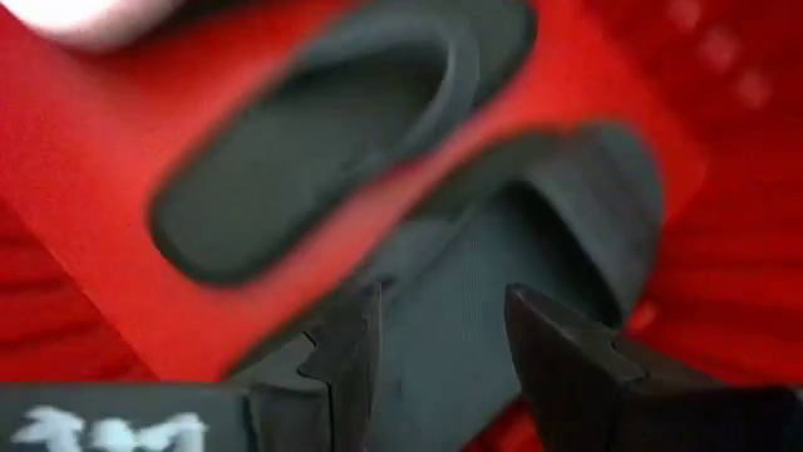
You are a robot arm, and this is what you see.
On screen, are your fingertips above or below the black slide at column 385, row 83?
below

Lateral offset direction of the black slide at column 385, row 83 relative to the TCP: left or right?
left

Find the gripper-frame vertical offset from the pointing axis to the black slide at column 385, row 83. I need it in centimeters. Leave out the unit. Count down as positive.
-5.1

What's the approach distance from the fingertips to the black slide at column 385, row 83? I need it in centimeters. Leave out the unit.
19.5

